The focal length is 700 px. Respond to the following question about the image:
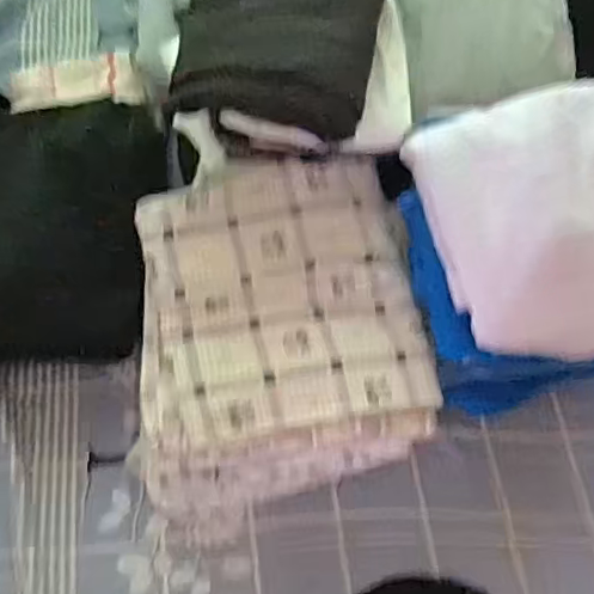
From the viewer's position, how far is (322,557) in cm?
69.5

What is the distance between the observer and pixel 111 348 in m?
0.793

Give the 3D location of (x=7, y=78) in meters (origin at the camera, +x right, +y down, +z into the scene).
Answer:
(-0.391, -0.297, 0.964)

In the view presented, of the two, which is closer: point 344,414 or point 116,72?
point 344,414

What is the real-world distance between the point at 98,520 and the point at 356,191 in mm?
420

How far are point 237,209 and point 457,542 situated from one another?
0.397m

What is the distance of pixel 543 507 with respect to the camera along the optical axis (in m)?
0.720

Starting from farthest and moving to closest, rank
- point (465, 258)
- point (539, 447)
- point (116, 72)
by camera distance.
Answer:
point (116, 72) → point (539, 447) → point (465, 258)

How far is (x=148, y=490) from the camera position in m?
0.714

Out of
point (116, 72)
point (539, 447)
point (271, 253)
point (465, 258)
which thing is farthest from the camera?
point (116, 72)

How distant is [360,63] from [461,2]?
0.194 m

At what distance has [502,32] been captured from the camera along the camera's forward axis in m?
0.733

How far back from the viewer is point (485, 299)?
60.6cm

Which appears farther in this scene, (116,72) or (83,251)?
(116,72)

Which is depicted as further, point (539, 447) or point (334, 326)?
point (539, 447)

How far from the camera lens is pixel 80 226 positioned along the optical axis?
0.806m

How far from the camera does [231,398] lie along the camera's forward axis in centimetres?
61.6

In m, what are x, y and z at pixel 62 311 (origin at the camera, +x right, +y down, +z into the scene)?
(-0.260, 0.015, 0.795)

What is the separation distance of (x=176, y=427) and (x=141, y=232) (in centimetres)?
18.6

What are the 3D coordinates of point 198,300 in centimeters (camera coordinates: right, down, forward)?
(-9.0, 0.3, 65.6)

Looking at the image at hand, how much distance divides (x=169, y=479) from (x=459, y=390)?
1.016 feet

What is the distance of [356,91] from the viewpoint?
62.3cm

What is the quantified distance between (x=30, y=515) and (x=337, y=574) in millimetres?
308
